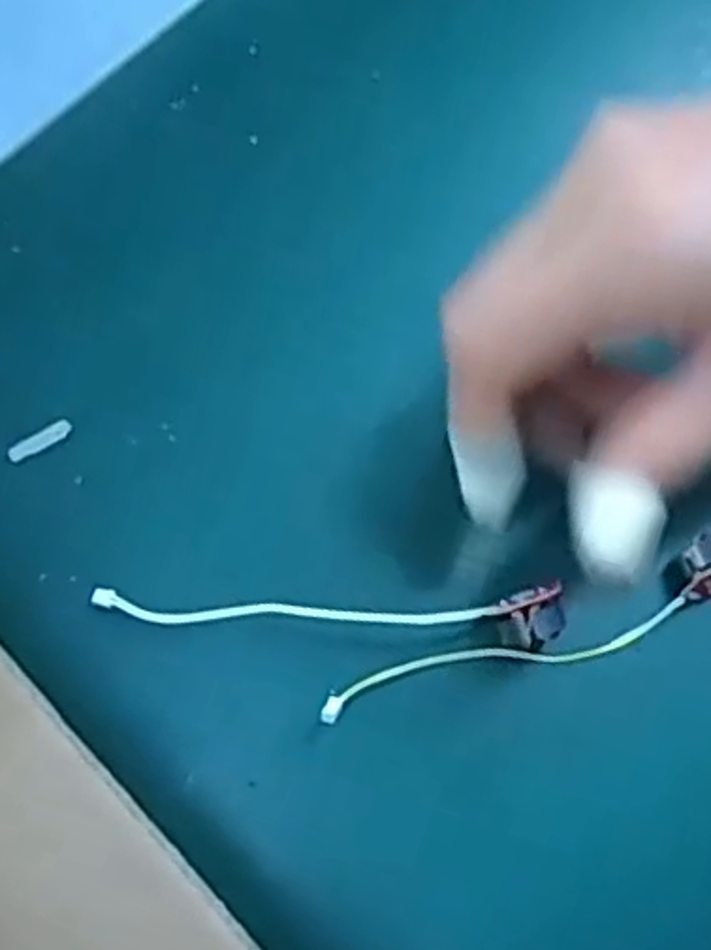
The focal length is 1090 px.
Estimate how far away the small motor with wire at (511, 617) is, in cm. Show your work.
Edges: (93, 608), (563, 605)
Physical span ≈ 11.5 cm
Span in pixels = √((563 - 93)² + (608 - 605)²) = 470 px
Depth = focal length × physical span / span in pixels = 1090 × 11.5 / 470 = 26.7 cm
